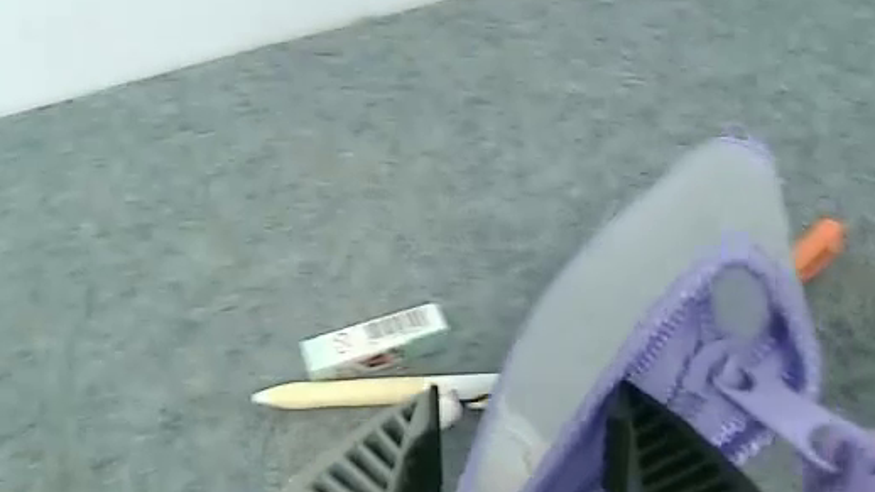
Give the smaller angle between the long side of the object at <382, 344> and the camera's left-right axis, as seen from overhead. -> 18 degrees
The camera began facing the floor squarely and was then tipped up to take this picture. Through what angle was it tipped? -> 40 degrees
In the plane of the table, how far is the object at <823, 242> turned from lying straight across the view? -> 41 degrees
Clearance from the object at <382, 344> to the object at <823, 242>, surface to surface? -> 168 mm
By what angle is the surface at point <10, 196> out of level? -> 0 degrees
